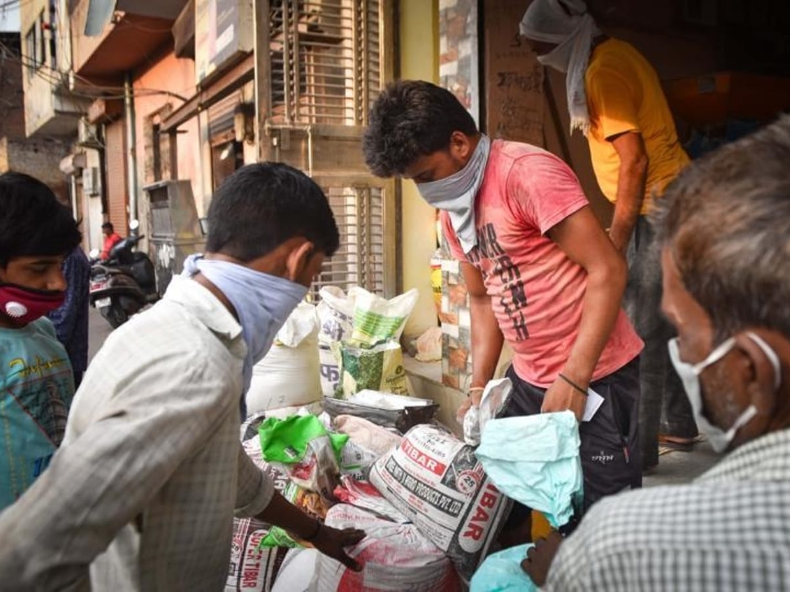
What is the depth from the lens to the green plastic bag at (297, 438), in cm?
300.8
